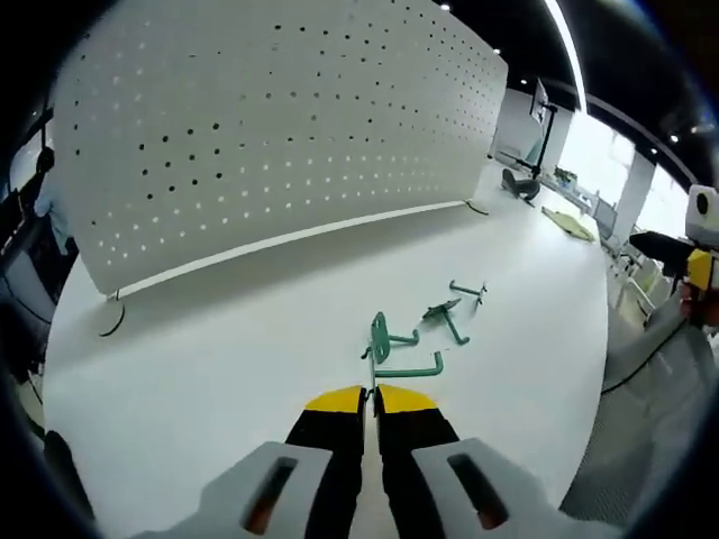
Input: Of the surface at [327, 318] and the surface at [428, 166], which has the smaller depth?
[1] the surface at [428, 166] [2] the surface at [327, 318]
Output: [2] the surface at [327, 318]
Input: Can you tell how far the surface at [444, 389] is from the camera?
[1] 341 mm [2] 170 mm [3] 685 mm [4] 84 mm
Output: [2] 170 mm
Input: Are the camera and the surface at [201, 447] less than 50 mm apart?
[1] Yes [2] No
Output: [2] No
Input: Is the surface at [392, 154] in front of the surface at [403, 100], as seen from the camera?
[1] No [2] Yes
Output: [1] No
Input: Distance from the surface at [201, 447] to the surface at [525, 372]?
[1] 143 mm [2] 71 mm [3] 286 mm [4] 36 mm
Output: [3] 286 mm
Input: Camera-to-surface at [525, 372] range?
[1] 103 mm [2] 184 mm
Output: [2] 184 mm
